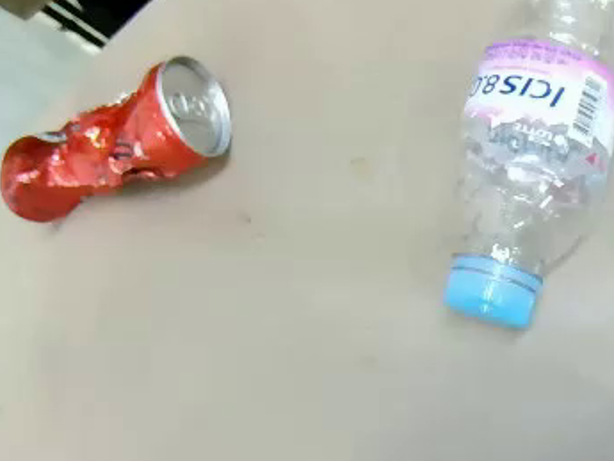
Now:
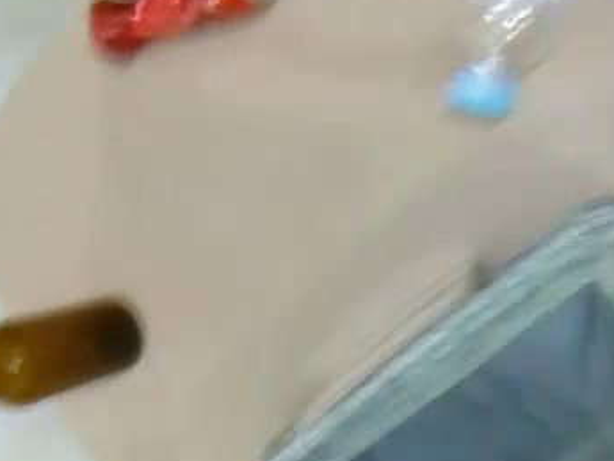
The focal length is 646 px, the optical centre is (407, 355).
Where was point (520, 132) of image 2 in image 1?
[548, 349]
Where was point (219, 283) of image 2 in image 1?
out of view
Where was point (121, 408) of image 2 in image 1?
out of view
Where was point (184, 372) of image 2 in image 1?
out of view
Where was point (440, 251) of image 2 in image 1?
out of view
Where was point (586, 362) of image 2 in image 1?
out of view
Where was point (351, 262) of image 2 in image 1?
out of view
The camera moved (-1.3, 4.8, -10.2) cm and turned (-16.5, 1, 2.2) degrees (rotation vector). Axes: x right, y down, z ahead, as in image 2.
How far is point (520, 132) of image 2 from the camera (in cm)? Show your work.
In image 1: (548, 349)
Lens distortion: too large to triangulate
Depth by eye ~ 33.6 cm
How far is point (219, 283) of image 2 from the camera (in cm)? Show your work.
In image 1: out of view, so can't triangulate
Depth by eye ~ 40.5 cm
